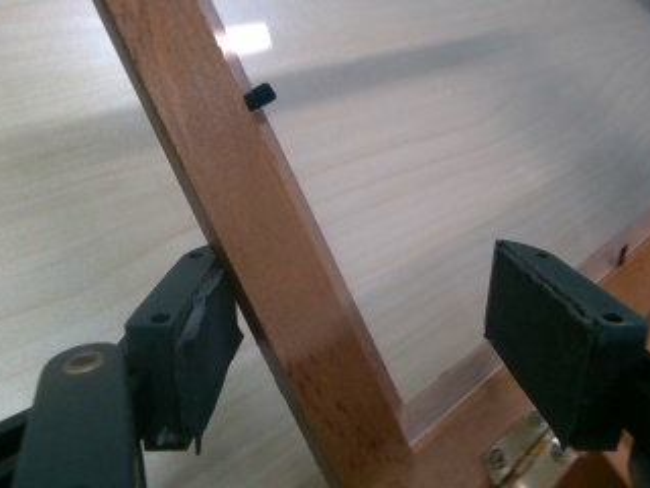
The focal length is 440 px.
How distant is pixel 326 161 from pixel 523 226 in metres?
0.105

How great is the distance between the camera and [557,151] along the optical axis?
0.266 meters

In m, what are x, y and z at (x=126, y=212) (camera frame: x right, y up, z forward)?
(-0.071, 0.011, 0.157)

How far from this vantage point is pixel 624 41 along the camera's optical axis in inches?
15.12

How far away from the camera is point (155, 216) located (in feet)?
0.525

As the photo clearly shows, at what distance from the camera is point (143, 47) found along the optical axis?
0.288 feet

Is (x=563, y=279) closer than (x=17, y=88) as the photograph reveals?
Yes

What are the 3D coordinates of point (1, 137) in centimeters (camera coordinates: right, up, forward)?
(-11.6, 3.8, 15.5)

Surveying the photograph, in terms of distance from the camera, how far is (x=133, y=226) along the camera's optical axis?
0.510 feet

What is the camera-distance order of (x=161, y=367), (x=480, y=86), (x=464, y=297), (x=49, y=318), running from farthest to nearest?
1. (x=480, y=86)
2. (x=464, y=297)
3. (x=49, y=318)
4. (x=161, y=367)

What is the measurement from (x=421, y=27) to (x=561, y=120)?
108 mm

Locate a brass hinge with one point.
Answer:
(512, 452)

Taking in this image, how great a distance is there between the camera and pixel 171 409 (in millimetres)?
68

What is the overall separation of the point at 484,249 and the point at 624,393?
0.142m

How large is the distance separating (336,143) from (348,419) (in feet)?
0.479

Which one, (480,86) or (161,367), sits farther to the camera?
(480,86)

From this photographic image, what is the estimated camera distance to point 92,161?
0.533 ft

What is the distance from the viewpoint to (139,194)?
16.2 centimetres
